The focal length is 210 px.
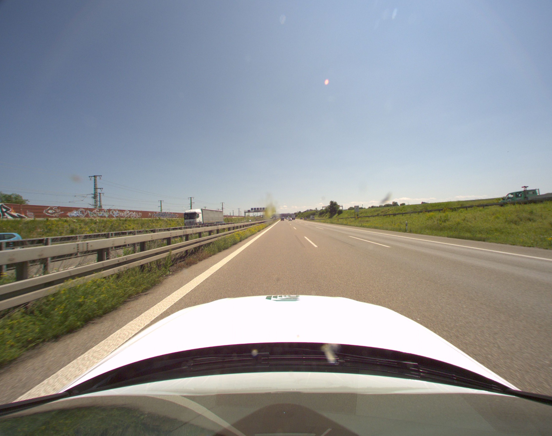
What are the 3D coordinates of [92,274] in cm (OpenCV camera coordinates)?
(-326, 99, 359)

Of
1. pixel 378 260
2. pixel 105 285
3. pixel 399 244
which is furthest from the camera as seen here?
pixel 399 244

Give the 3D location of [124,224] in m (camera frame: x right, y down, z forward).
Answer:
(-33.88, 1.63, 44.94)

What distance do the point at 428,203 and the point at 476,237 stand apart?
1734 inches

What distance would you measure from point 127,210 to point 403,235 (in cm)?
5774

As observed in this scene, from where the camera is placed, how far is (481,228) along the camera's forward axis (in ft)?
61.4

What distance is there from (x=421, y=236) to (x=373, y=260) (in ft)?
37.8

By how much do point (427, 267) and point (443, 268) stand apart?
40cm

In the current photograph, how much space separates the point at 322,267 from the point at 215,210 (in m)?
43.6

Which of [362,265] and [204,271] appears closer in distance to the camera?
[204,271]

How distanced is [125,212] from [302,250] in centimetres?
5525

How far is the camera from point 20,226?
27.4 metres

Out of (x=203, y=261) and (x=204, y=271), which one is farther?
(x=203, y=261)

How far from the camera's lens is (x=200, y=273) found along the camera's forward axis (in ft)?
18.7

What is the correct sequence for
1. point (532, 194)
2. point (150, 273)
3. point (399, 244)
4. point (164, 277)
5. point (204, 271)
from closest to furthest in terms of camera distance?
point (150, 273) < point (164, 277) < point (204, 271) < point (399, 244) < point (532, 194)

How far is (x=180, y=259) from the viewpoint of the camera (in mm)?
7683

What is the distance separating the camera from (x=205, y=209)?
40.9m

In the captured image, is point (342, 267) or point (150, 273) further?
point (342, 267)

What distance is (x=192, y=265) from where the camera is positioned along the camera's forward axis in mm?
6656

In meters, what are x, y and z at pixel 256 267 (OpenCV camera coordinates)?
(-0.72, 1.54, 6.28)

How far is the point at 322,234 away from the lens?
1867 centimetres

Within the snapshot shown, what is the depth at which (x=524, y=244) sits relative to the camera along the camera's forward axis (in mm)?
10637

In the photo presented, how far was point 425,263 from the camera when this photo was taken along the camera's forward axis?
21.8ft
